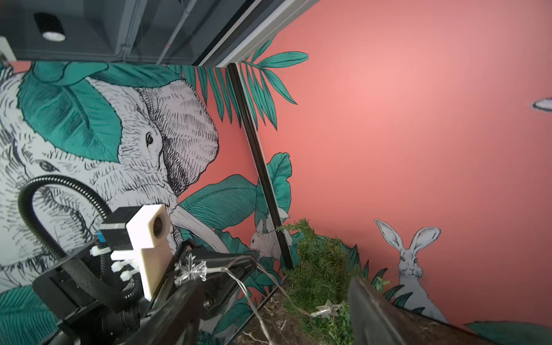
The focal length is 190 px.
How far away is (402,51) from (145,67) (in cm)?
72.8

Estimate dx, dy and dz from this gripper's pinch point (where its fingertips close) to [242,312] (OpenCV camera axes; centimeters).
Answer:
(-13.1, 48.4, 72.1)

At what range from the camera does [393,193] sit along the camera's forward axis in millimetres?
583

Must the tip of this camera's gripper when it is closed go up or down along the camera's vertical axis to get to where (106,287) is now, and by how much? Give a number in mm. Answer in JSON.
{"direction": "down", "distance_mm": 61}

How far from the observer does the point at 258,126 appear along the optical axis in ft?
2.84

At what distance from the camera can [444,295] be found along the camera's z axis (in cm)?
57.3

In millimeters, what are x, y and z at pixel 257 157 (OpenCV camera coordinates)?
(-75, -86, 894)

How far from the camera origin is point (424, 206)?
0.54 meters

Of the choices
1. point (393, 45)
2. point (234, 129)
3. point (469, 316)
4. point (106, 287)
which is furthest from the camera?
point (234, 129)

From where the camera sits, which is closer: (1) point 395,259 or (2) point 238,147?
(1) point 395,259

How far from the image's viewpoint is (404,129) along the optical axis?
51.8 centimetres

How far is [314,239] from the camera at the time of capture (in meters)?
0.50

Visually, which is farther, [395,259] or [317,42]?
[395,259]

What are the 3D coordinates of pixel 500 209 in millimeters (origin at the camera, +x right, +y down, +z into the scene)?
(520, 69, 440)

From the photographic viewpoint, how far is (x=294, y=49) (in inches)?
25.66

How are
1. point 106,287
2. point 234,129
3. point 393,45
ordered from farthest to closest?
1. point 234,129
2. point 393,45
3. point 106,287

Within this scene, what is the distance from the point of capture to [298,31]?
2.044 feet

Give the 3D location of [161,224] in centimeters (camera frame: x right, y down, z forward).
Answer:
(-11.4, 4.5, 19.6)

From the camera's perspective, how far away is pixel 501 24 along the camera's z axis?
0.36 m

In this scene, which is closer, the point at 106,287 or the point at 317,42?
the point at 106,287

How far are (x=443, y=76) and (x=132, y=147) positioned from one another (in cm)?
82.5

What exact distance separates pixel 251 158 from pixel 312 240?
1.628 feet

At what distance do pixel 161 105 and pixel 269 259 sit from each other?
0.75 metres

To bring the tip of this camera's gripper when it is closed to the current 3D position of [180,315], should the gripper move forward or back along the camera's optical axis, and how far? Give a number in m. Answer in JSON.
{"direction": "back", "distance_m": 0.021}

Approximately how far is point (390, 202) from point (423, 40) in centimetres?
39.9

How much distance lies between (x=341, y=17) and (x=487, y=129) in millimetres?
436

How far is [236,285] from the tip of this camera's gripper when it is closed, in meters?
0.15
